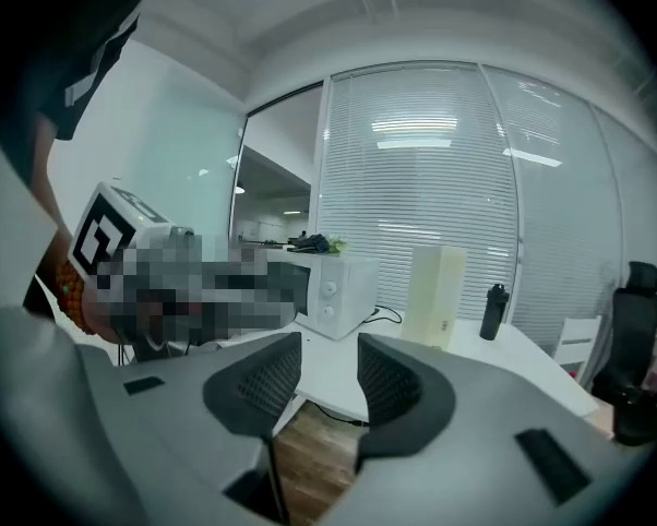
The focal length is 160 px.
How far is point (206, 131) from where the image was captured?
0.97 m

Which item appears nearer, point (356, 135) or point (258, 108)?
point (356, 135)

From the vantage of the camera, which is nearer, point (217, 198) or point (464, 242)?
point (464, 242)

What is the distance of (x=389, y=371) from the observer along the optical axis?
0.08 metres

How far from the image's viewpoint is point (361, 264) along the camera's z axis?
0.53m

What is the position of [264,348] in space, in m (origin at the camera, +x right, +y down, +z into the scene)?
(-0.037, 0.049, 0.086)

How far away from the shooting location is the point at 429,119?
0.65 m

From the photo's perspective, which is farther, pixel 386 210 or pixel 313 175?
pixel 313 175

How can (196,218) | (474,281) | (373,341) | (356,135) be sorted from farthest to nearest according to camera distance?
(196,218), (356,135), (474,281), (373,341)

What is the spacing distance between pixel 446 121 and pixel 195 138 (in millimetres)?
1766

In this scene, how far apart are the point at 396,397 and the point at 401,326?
62.6cm

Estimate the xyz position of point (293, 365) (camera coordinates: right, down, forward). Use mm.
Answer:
(-24, 69, 101)

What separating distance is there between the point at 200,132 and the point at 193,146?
0.15 meters

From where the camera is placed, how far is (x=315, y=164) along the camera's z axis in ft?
3.07

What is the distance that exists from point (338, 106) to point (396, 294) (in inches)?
50.44

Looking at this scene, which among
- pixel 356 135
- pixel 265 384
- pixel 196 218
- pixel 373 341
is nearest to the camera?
pixel 265 384

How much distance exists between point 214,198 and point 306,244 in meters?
1.17

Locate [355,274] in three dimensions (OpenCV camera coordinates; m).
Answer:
(0.081, 0.035, 0.496)

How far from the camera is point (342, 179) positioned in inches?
35.32

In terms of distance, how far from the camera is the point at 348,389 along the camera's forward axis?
30.2 cm

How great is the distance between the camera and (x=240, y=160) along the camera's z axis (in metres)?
1.37

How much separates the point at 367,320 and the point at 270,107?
1.97 metres

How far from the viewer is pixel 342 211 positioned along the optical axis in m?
0.91
